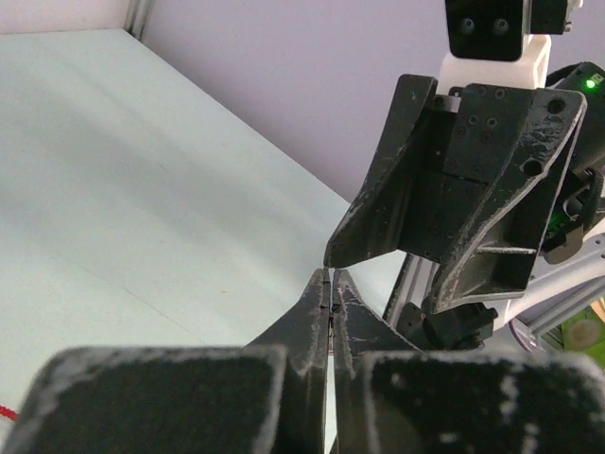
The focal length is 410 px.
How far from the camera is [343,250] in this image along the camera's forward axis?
0.18 meters

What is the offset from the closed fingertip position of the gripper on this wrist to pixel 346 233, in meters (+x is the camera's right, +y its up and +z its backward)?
(0.008, 0.016, -0.033)

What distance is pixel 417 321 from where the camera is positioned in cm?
60.9

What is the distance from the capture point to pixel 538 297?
0.46 meters

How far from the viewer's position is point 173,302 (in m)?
0.47

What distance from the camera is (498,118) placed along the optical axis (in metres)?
0.20

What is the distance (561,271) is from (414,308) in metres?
0.23

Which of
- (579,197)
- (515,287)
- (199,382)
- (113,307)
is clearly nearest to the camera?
(199,382)

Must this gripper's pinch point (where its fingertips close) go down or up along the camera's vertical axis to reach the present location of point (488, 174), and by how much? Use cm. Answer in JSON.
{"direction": "up", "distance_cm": 4.7}

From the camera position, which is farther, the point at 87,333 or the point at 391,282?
the point at 391,282

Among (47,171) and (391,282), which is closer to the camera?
(47,171)

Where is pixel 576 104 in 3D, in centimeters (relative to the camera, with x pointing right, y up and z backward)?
(12.2, 5.5, -17.0)

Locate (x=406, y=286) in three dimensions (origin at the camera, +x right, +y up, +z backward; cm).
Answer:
(18.3, -10.2, -69.3)

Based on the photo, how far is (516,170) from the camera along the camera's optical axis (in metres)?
0.17

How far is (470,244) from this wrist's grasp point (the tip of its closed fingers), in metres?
0.06

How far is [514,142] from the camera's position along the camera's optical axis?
0.19 m

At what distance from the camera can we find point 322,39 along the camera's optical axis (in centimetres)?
72.5

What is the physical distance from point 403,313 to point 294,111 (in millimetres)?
442

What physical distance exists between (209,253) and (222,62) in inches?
18.27

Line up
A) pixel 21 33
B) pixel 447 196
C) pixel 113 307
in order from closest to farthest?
1. pixel 447 196
2. pixel 113 307
3. pixel 21 33

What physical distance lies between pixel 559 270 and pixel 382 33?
1.548 ft

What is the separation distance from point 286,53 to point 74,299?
1.836ft

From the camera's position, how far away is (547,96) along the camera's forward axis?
179 mm

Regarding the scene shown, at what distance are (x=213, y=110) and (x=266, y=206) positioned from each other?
24.6 centimetres

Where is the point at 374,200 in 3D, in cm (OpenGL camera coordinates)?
(3.5, 1.3, -19.5)

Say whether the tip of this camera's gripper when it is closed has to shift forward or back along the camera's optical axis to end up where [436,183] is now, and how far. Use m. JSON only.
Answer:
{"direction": "forward", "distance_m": 0.074}
